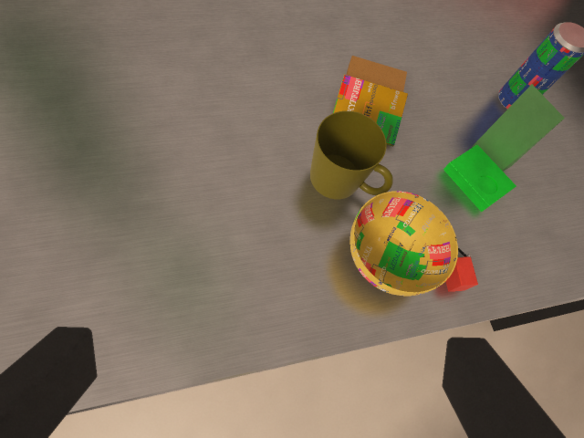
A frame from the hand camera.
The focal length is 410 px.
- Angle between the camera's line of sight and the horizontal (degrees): 66°
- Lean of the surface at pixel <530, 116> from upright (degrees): 0°
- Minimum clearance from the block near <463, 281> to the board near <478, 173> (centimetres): 9.3 cm
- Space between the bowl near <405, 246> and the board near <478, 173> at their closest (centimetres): 10.2 cm
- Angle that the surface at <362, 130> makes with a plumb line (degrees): 4°
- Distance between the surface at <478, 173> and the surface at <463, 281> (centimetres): 17.2 cm
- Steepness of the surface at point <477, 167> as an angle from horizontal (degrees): 0°
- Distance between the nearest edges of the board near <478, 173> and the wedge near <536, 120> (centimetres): 0.5 cm
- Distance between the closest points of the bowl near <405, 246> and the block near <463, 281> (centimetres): 1.5 cm
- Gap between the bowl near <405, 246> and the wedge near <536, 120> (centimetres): 16.1 cm
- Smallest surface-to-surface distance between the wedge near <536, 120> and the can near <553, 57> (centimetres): 7.3 cm
